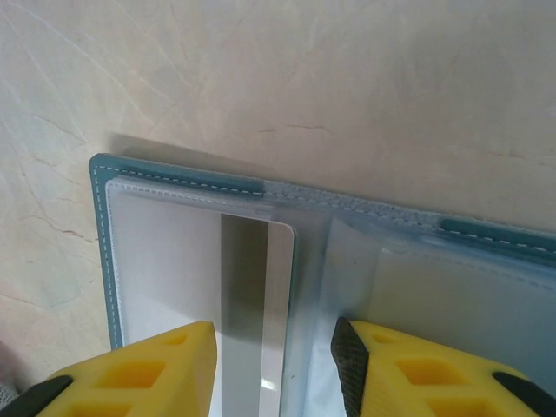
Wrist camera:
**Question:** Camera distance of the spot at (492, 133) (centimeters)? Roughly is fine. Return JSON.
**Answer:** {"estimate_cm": 7}

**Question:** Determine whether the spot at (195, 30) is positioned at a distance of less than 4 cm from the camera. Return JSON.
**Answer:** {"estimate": false}

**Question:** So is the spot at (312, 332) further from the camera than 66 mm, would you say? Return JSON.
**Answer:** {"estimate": true}

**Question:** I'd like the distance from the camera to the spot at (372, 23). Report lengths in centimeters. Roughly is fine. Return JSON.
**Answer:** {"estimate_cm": 7}

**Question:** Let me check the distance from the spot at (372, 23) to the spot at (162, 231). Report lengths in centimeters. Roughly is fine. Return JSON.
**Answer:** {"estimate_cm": 7}

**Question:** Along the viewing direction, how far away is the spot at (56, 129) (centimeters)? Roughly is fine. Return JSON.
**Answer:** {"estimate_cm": 12}

